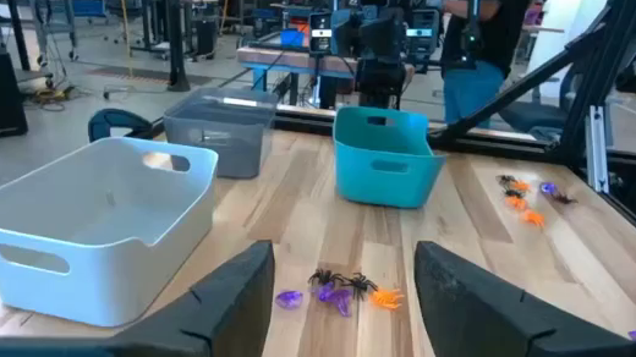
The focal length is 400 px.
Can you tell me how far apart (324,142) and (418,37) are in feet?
0.853

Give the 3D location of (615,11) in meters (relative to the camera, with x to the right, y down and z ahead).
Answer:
(0.458, -0.257, 0.620)

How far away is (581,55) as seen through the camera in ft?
2.141

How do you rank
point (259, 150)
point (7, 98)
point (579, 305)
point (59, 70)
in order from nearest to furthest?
point (579, 305)
point (259, 150)
point (7, 98)
point (59, 70)

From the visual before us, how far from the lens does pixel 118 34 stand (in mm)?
5348

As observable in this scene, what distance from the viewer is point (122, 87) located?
432.4 centimetres

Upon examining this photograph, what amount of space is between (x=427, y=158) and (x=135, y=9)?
5587mm

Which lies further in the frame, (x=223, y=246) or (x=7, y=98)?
(x=7, y=98)

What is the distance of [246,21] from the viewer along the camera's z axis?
489.8 centimetres

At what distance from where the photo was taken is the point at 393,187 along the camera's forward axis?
495 mm

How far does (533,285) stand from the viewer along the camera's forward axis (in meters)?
0.393

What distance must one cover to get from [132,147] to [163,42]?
5.305 metres

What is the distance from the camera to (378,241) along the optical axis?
0.443 metres

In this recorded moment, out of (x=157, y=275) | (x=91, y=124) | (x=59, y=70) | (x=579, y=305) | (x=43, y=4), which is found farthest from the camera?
(x=59, y=70)

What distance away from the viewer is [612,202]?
1.955 feet

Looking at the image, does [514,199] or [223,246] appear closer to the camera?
[223,246]

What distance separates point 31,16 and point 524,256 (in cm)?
468.5

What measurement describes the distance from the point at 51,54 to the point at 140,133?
5.220 metres

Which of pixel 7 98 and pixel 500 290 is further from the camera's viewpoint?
pixel 7 98

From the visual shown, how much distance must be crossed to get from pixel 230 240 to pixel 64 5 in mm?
5538

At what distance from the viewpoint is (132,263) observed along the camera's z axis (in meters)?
0.283

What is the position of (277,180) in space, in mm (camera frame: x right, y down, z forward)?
(-59, 3, 565)

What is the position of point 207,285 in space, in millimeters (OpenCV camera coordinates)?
(-21, 21, 76)
